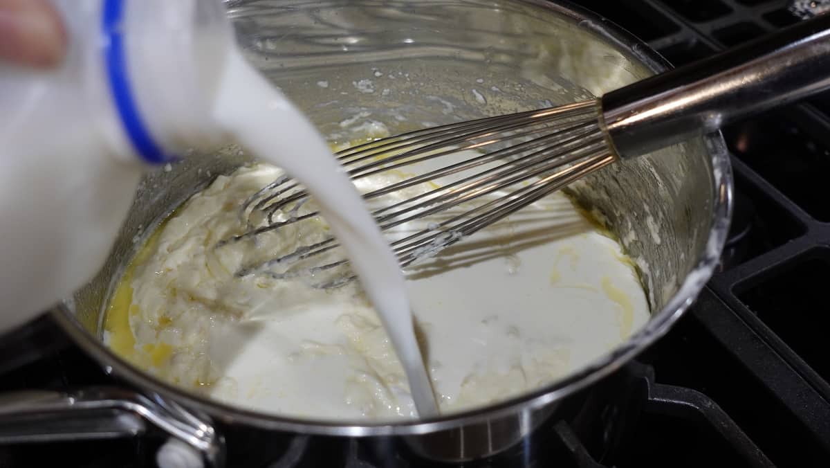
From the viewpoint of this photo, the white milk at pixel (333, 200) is 29.7 cm away.
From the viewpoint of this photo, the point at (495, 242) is 40.6 cm away.
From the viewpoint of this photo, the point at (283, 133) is 28.6 cm away.
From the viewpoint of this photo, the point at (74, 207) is 26.2 cm away.
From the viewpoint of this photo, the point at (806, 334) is 36.7 cm away.
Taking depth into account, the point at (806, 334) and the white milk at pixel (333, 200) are 17.0 cm apart.
